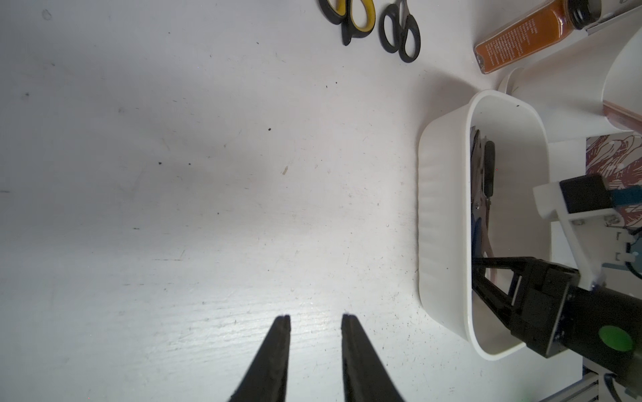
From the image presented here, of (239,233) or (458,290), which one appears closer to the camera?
(239,233)

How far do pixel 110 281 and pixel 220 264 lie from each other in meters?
0.066

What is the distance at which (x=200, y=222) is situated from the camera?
167 mm

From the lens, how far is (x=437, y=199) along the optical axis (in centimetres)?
23.2

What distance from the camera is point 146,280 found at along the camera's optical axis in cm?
15.3

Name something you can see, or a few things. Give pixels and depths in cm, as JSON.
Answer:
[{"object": "box", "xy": [441, 215], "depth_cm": 22.6}]

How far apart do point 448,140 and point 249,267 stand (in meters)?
0.215

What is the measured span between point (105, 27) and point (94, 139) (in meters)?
0.070

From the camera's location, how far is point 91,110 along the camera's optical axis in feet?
0.466

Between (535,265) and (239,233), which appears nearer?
(239,233)

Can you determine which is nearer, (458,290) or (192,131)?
(192,131)

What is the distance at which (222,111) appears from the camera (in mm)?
176

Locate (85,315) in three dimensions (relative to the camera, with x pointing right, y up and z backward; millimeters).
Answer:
(-144, -69, -139)

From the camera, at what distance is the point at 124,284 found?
0.484 ft

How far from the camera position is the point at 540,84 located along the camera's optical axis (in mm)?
296

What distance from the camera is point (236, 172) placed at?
0.588ft

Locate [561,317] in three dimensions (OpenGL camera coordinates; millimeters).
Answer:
(191, -89, -176)

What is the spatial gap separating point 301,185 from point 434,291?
0.172m
